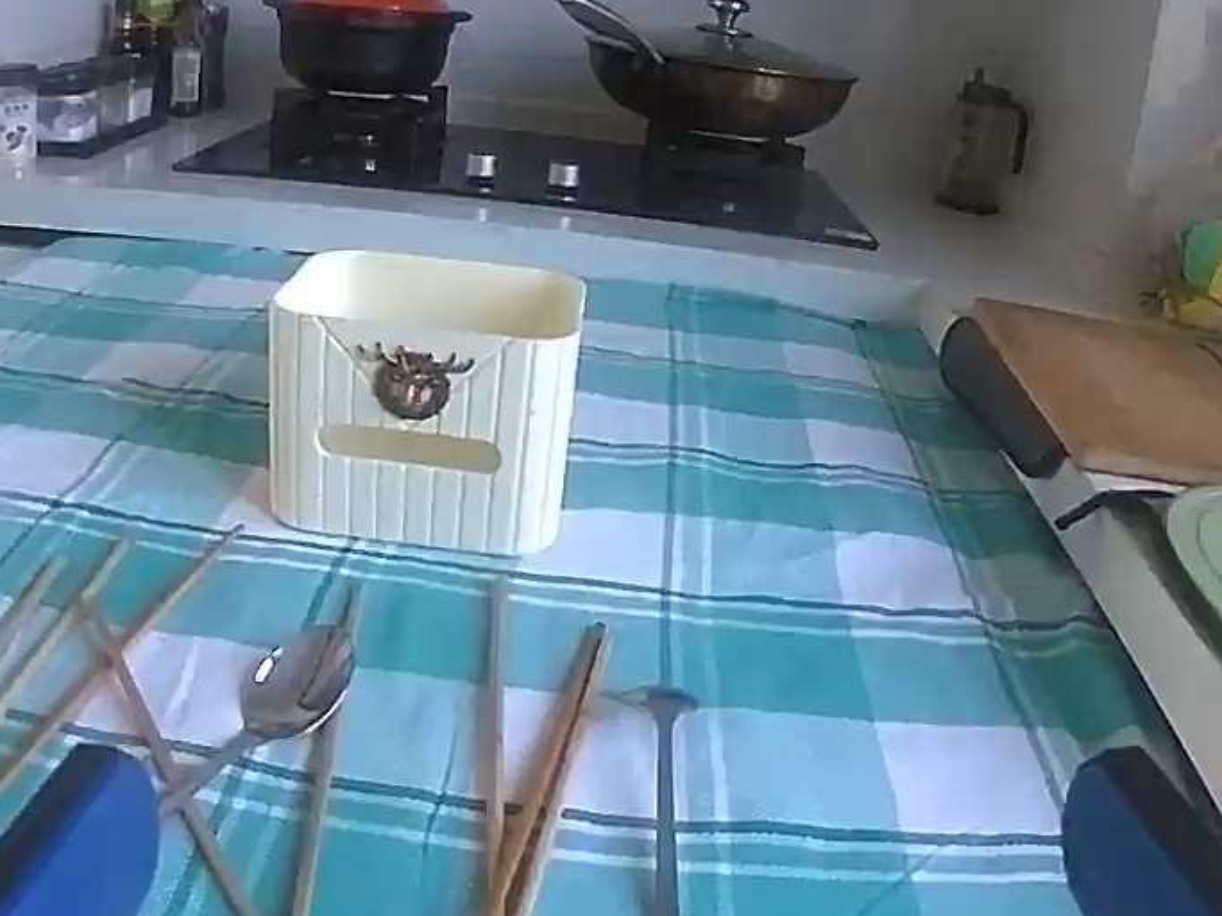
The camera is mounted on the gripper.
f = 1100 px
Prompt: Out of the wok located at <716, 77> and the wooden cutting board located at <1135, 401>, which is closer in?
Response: The wooden cutting board.

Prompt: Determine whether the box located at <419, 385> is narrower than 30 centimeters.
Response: Yes.

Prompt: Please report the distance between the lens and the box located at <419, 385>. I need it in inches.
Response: About 21.4 inches.

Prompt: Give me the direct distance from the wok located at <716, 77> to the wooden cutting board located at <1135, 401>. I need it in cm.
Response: About 59.7 centimeters.

